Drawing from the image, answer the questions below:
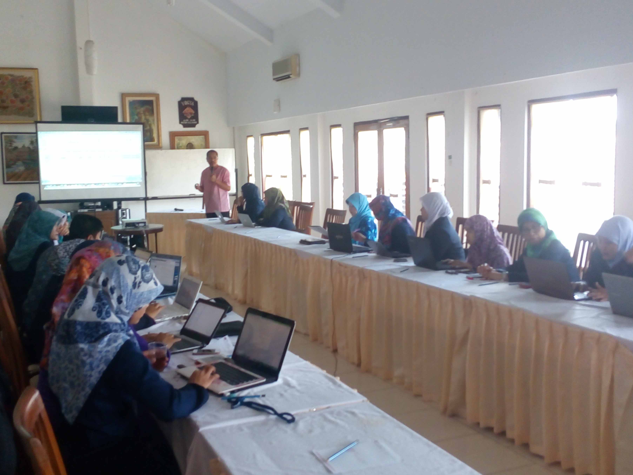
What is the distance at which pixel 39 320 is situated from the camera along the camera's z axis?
2739mm

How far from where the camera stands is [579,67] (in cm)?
445

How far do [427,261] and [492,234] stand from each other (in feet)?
1.72

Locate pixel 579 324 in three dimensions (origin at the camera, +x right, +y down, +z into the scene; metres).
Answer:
(1.04, 0.34, 2.49)

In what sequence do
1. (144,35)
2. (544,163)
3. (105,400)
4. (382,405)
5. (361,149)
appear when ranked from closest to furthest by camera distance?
1. (105,400)
2. (382,405)
3. (544,163)
4. (361,149)
5. (144,35)

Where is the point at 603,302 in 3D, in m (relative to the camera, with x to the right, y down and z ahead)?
(1.28, 0.29, 2.82)

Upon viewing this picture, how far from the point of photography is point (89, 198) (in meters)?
8.97

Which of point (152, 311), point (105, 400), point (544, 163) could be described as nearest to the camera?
point (105, 400)

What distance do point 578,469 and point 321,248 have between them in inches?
101

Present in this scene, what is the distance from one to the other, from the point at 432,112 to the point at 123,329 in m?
5.14

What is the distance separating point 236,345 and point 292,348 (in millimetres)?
2289

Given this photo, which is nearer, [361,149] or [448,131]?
[448,131]

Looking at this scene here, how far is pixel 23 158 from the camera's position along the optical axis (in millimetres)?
9673

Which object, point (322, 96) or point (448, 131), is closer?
point (448, 131)

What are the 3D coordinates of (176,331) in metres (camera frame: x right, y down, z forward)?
(-0.59, 0.40, 2.58)

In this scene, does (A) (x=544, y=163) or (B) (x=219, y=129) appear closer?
(A) (x=544, y=163)

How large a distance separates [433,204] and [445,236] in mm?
335

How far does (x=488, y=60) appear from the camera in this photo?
5214 millimetres

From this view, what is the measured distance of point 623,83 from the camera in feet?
14.5

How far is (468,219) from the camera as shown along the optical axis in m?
4.18

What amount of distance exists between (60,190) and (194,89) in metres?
2.96

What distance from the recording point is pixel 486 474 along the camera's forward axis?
2.66m

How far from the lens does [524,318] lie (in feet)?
8.96
